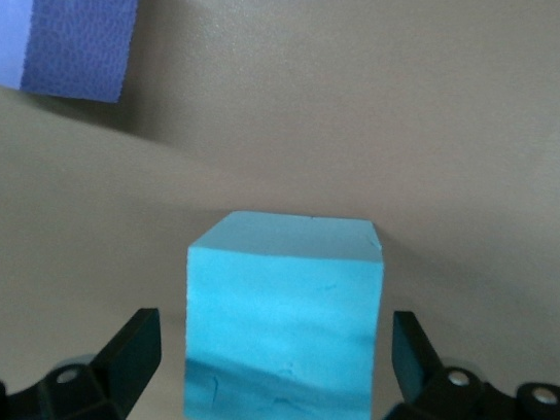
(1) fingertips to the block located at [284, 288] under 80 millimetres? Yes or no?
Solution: Yes.
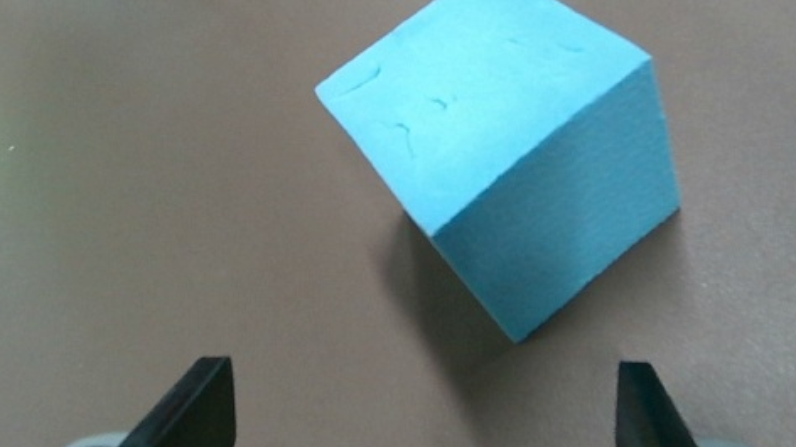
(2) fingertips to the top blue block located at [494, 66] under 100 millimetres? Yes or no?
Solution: Yes.
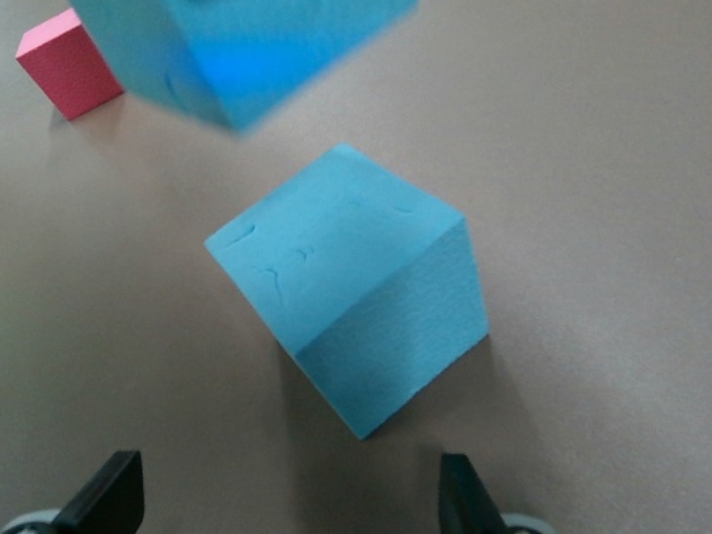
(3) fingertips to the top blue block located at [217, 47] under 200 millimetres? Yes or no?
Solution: Yes.
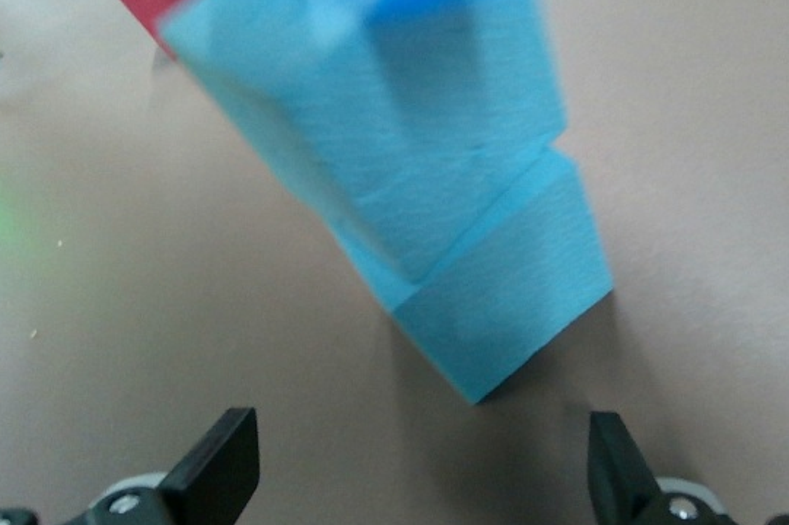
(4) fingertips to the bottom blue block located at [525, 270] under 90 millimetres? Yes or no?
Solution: Yes.
